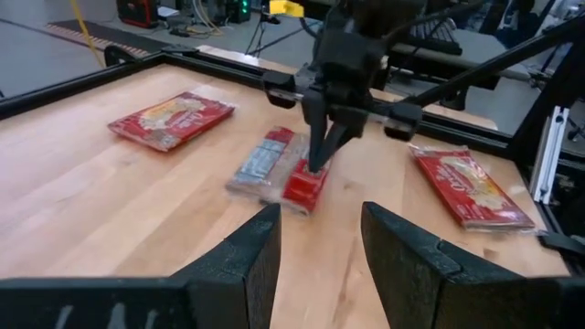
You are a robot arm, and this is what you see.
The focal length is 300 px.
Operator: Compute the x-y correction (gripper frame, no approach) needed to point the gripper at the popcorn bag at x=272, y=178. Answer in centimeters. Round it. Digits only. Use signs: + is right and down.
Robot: [-4, 8]
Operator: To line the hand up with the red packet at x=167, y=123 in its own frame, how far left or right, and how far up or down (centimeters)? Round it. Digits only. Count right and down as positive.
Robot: [-19, 3]
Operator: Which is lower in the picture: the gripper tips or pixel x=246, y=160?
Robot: the gripper tips
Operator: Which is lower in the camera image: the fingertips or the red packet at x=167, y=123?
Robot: the fingertips
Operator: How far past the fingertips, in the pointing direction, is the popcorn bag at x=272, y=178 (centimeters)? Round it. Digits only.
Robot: 23
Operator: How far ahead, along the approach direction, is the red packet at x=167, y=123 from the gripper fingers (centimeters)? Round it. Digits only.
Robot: 32
